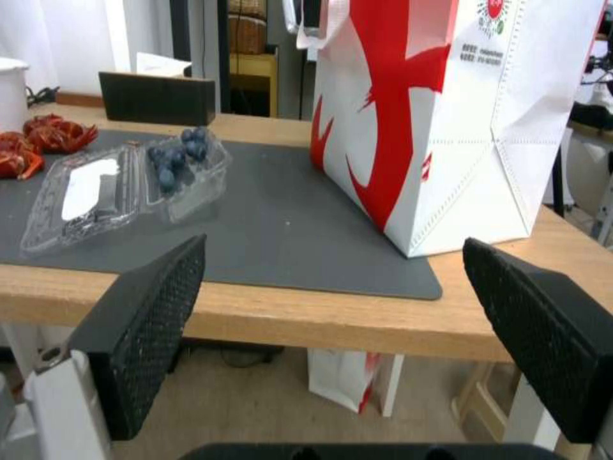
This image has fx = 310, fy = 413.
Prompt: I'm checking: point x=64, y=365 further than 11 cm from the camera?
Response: No.

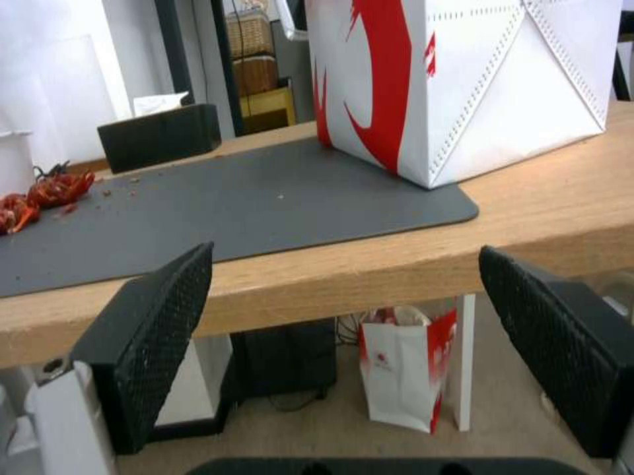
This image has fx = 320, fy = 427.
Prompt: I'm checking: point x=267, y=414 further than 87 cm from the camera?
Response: Yes.

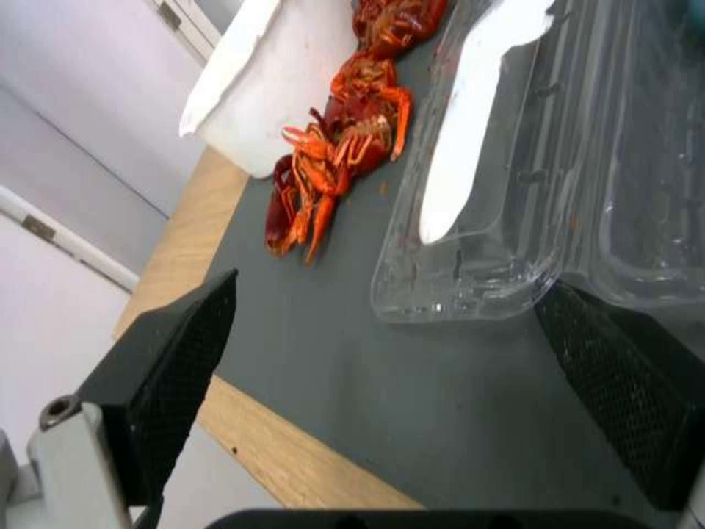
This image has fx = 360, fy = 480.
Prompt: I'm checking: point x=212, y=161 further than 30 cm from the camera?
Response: Yes.

